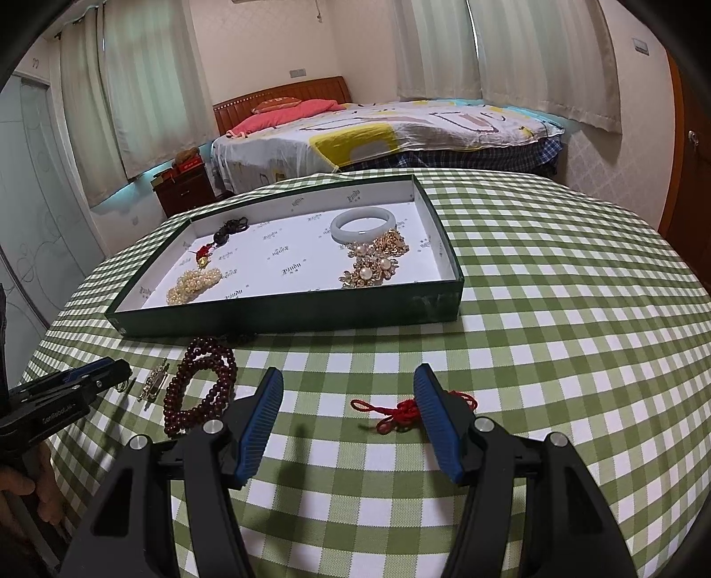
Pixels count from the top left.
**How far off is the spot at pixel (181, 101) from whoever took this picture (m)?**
Approximately 1.484 metres

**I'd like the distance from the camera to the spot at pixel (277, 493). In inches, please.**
Approximately 4.3 inches

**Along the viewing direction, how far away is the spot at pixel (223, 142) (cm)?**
Approximately 165.4 centimetres

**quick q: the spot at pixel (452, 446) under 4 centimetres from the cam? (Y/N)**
N

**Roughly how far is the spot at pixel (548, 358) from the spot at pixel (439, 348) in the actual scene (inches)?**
Approximately 2.9 inches

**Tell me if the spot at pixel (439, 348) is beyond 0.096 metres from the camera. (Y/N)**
Y

